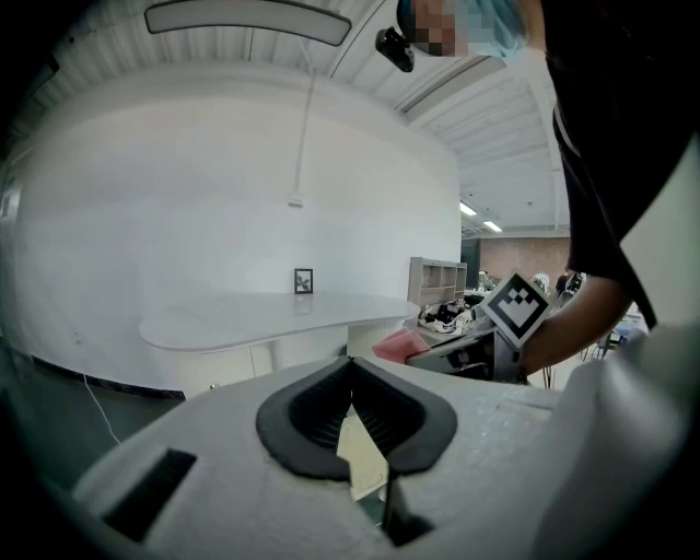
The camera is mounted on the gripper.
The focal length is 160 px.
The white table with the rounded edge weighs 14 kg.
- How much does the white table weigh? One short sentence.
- The white table weighs 14 kg.
- Estimate the camera's range to point (226, 301). In m, please. Return JSON.
- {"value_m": 0.709}
- Of the spot @ (399, 347) and point (368, 160), which one is farther from the camera? Return JSON.
- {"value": "point (368, 160)"}
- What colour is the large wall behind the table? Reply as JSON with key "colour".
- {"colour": "white"}
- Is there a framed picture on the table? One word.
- Yes
- Tell me the distance from the viewpoint to point (228, 206). In m, please. Return JSON.
- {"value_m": 0.764}
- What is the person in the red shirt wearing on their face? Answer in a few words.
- The shirt is black; a face mask.
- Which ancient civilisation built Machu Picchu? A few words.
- The Inca civilisation
- From the viewpoint of this shot, is point (347, 270) under 1.7 m away? Return JSON.
- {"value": true}
